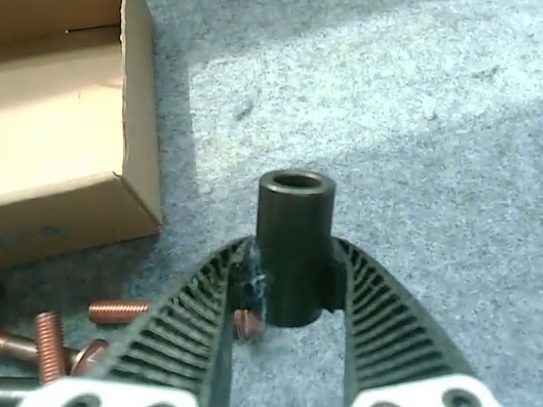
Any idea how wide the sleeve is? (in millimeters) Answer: 18
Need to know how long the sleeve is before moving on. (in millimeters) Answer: 40
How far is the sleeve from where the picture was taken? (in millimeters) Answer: 111
